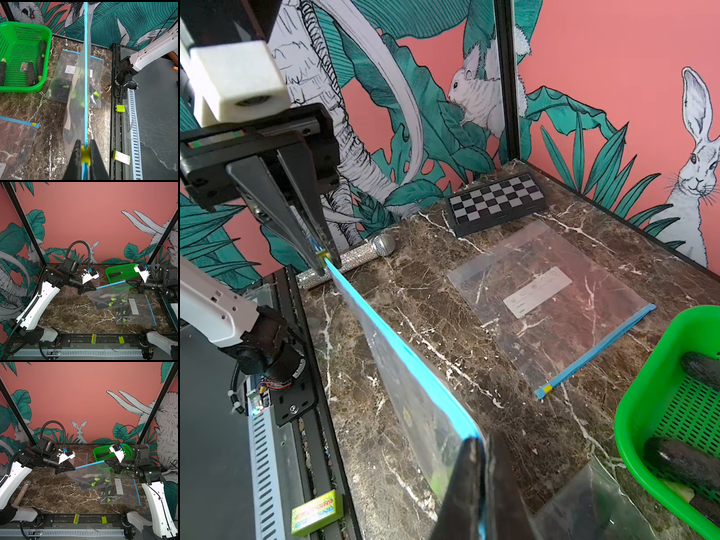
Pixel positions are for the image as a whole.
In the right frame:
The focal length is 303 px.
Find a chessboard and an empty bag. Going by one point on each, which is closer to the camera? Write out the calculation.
Chessboard: at (495, 200), depth ≈ 76.3 cm
Empty bag: at (546, 299), depth ≈ 59.9 cm
Comparison: 59.9 < 76.3
Answer: empty bag
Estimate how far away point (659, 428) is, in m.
0.430
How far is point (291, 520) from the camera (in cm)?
43.1
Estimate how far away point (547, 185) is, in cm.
82.9
